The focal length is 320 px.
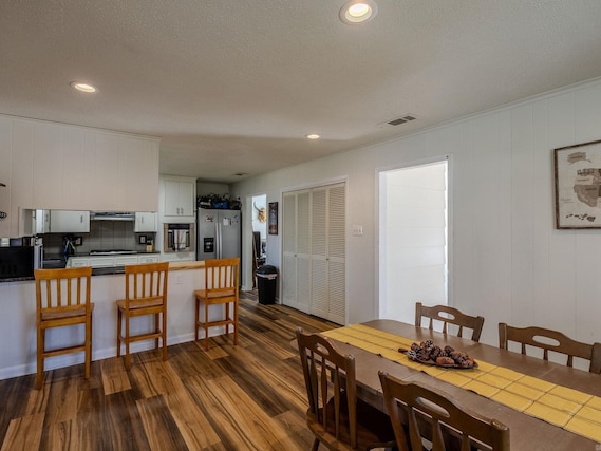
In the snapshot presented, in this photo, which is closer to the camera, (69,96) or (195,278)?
(69,96)

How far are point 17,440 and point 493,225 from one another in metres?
3.87

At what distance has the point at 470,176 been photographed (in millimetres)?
3010

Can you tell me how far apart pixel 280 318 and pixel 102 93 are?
3608mm

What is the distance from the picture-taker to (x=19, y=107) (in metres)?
2.67

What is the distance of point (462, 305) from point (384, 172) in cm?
168

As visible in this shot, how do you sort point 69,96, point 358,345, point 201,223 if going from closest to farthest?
point 358,345 < point 69,96 < point 201,223

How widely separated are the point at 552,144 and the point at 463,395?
7.24ft

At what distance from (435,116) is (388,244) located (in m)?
1.58

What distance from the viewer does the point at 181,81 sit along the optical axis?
224 cm

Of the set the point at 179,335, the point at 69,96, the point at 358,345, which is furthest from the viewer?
the point at 179,335

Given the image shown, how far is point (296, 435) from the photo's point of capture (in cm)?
212

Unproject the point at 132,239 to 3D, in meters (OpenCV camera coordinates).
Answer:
(-3.27, 0.27, 6.08)

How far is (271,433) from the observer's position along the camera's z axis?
2.13m

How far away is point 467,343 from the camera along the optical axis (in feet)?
6.13

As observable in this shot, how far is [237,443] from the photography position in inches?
80.1

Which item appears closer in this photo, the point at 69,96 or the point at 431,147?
the point at 69,96

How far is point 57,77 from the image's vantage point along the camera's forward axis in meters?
2.15

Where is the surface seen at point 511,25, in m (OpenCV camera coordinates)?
(1.08, -1.02, 1.67)

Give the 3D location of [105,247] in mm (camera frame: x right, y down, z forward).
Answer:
(-3622, 411, 5776)

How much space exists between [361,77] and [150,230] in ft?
16.9

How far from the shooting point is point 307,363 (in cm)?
162
